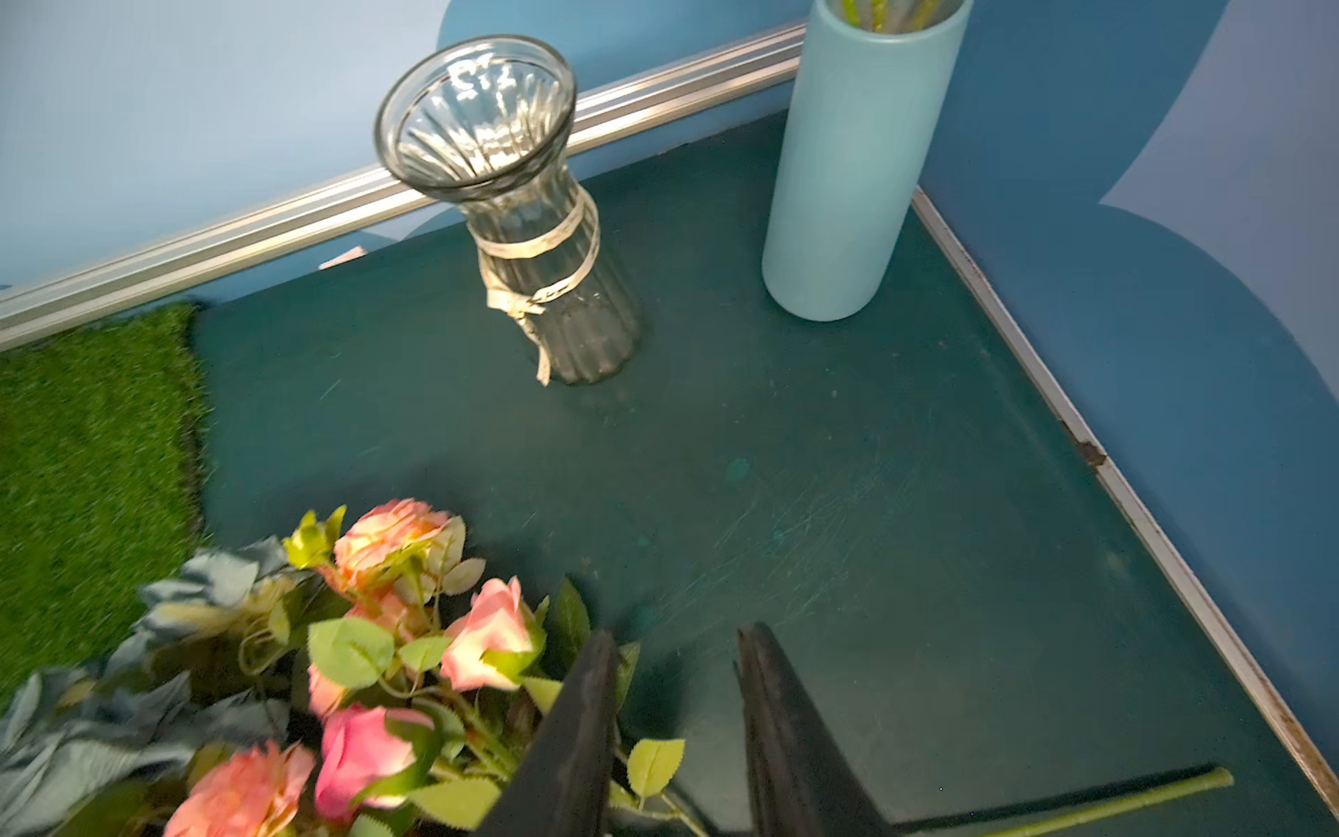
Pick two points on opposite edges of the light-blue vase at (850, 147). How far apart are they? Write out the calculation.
Real span ~ 8.3 cm
Edges: (785, 128), (921, 169)
Span in the image = sqrt((921 - 785)**2 + (169 - 128)**2) = 142 px
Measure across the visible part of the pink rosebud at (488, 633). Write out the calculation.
Real span ~ 5.1 cm
Edges: (446, 636), (528, 632)
Span in the image = sqrt((528 - 446)**2 + (636 - 632)**2) = 82 px
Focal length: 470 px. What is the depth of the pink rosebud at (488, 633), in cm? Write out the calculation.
Depth = focal length * real span / span in the image = 470 * 5.1 / 82 = 29.2 cm
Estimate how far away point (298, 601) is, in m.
0.313
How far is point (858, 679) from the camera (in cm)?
30.6
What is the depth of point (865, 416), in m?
0.372
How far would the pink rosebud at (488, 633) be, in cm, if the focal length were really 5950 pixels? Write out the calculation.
Depth = focal length * real span / span in the image = 5950 * 5.1 / 82 = 370.1 cm
